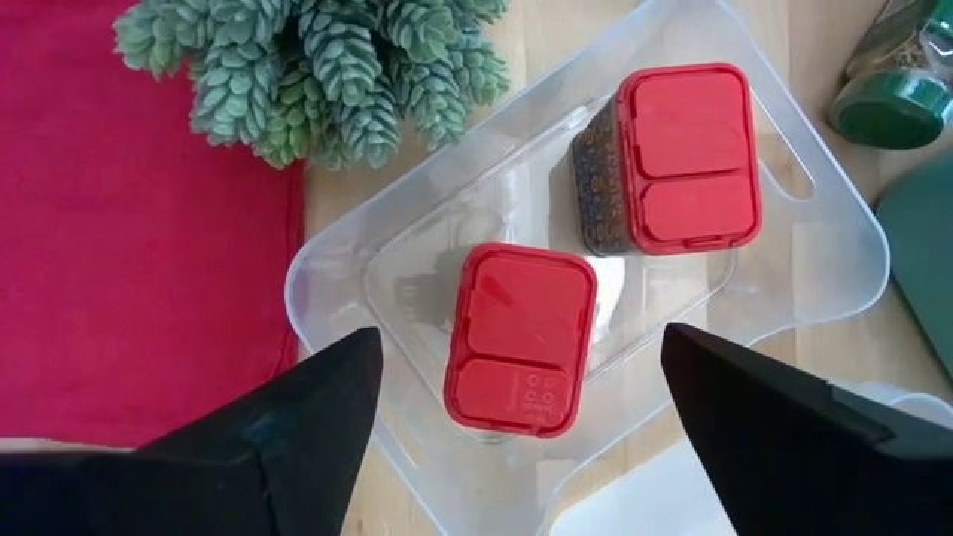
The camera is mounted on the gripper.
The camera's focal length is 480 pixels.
(1) wrist cam says up or down from the gripper axis for the green-capped jar?
Solution: up
(2) Left/right offset of the green-capped jar with respect to the end effector?
Solution: right: 18.3cm
(3) How far is the green-capped jar beyond where the jaws currently end, along the gripper axis?
Solution: approximately 13.8cm
